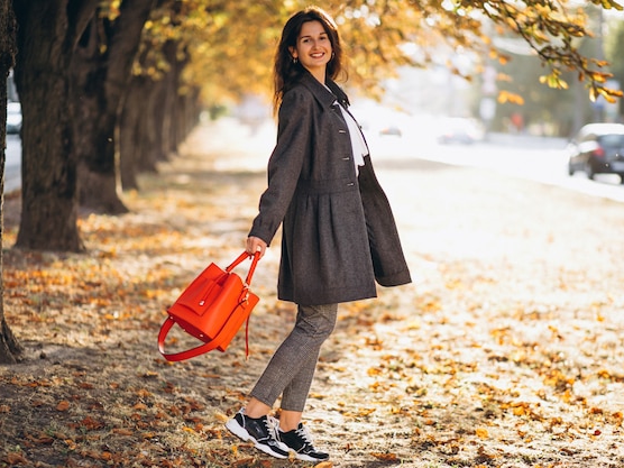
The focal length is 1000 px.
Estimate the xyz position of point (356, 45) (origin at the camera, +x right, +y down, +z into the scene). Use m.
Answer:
(0.59, -2.52, 13.44)

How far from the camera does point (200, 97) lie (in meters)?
70.2

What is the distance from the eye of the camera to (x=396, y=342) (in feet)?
26.9

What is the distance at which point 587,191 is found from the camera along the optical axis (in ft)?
79.5

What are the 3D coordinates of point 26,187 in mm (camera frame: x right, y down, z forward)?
(-3106, -500, 10922)

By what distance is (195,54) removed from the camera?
110ft

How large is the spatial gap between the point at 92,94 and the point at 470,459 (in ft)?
34.1

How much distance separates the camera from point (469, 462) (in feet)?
16.2

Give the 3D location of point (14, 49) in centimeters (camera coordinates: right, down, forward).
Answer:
(-171, -106, 577)

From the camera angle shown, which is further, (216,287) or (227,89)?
(227,89)

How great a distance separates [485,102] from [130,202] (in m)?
48.3

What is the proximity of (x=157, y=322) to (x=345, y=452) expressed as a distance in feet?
11.3

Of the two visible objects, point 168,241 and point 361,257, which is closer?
point 361,257

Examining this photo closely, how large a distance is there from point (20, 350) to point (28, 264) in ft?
14.3

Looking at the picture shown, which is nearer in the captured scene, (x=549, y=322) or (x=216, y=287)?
(x=216, y=287)

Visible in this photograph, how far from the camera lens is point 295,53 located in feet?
15.1

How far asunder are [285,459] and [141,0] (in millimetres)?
9617

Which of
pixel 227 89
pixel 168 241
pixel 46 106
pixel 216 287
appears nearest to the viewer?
pixel 216 287

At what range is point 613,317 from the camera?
895 centimetres

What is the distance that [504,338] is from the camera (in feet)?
27.0

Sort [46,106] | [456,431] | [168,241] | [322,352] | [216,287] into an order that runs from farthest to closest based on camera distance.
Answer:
[168,241] > [46,106] > [322,352] > [456,431] > [216,287]

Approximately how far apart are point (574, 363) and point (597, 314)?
1897mm

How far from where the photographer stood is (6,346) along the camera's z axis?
5.73 metres
